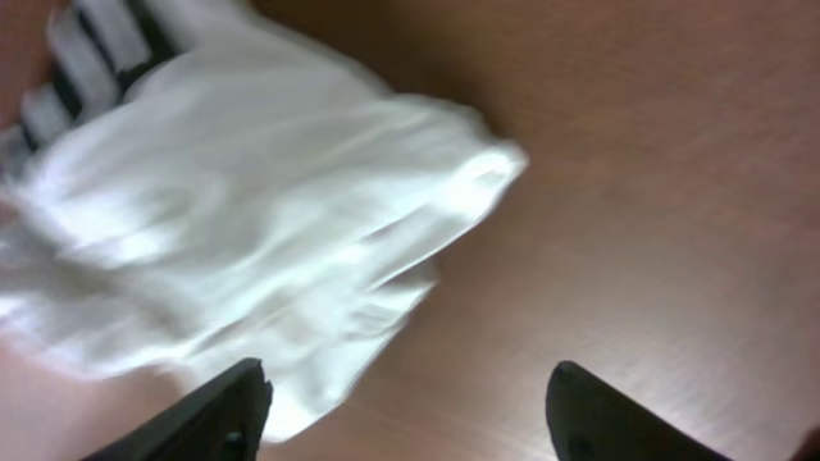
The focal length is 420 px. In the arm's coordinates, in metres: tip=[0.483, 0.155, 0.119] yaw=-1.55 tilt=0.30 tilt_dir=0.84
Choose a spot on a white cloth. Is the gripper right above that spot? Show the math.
White cloth: pixel (246, 206)
Where the gripper would land: (461, 244)
Gap right in the image ~ -0.092 m
Gap up in the image ~ 0.023 m
Image right, in the arm's axes = (cos(yaw), sin(yaw)) = (cos(-1.55), sin(-1.55)) = (0.021, -1.000)
Image up, in the arm's axes = (-sin(yaw), cos(yaw)) = (1.000, 0.021)
Move = gap right * image right + gap up * image up = -0.092 * (0.021, -1.000) + 0.023 * (1.000, 0.021) = (0.021, 0.092) m
Target = tip + move = (0.483, 0.155) + (0.021, 0.092) = (0.504, 0.247) m
Length of the move = sqrt(0.021**2 + 0.092**2) = 0.094 m
Lined up (within 0.02 m)? 0.094 >= 0.02, so no
